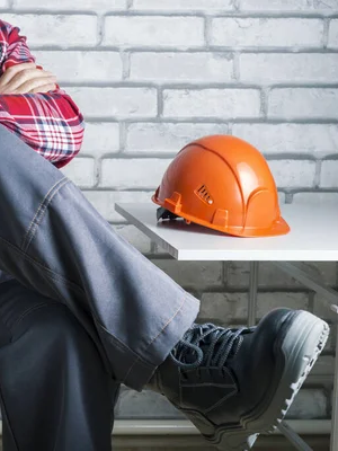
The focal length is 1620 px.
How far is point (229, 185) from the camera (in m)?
3.230
